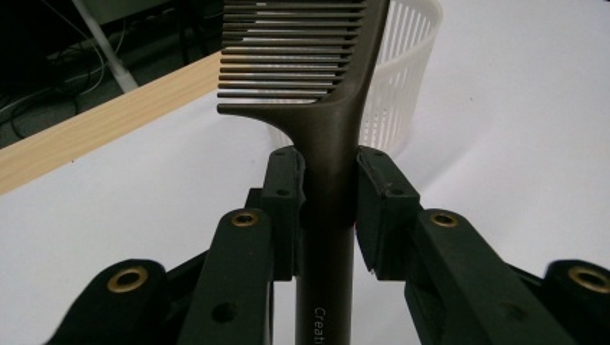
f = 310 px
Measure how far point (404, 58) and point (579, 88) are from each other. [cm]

My estimate is 23.6 centimeters.

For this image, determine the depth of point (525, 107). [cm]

Estimated at 28.1 centimeters.

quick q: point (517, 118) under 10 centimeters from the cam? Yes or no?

No

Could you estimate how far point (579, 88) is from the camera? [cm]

It's about 29.3 centimeters away.

